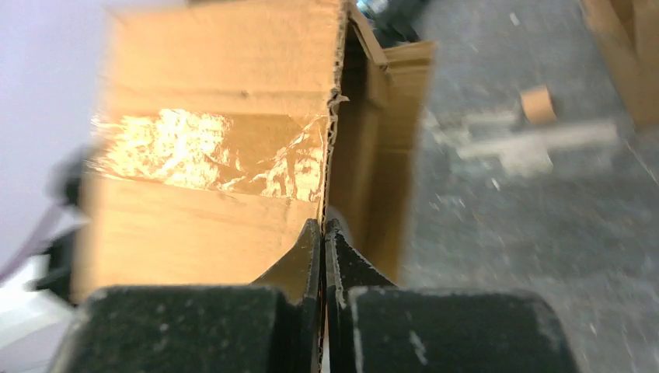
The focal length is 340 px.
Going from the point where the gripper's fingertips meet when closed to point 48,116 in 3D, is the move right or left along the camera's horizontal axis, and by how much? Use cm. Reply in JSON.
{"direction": "left", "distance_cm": 47.1}

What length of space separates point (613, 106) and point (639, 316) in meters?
0.192

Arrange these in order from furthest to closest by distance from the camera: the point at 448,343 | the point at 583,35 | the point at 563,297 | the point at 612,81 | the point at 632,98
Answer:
the point at 583,35
the point at 612,81
the point at 563,297
the point at 632,98
the point at 448,343

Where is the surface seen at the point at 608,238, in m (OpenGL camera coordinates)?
(0.247, -0.045, -0.293)

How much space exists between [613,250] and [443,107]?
24.9cm

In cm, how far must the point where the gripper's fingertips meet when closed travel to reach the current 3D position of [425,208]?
29.8

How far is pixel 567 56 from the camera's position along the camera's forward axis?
368mm

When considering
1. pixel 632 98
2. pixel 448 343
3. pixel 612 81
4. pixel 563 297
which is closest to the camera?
pixel 448 343

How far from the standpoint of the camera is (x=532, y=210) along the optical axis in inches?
13.38

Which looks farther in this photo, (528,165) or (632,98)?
(528,165)

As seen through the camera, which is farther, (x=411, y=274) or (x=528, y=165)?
(x=411, y=274)

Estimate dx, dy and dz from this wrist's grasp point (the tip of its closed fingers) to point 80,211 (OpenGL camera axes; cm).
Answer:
(-21.9, -0.5, -14.7)

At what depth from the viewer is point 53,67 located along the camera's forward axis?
21.75 inches

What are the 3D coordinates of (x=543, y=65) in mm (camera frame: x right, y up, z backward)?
(247, 140, -382)

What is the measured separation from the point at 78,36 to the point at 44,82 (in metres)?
0.096

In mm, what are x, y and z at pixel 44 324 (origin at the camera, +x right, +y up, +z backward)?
(-277, -134, -326)

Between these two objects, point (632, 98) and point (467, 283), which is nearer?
point (632, 98)

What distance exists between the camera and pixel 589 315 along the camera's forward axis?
0.932ft

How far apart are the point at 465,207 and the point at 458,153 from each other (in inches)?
2.76

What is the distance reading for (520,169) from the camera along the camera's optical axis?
0.359 metres

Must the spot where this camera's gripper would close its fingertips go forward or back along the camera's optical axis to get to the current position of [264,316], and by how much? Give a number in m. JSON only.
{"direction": "back", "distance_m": 0.115}

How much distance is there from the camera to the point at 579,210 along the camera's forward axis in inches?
12.35

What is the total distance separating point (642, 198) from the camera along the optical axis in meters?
0.287

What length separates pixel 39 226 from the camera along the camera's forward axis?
1.946ft

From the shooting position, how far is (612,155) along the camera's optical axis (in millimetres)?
311

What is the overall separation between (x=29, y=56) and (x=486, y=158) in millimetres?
698

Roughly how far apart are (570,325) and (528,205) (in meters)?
0.115
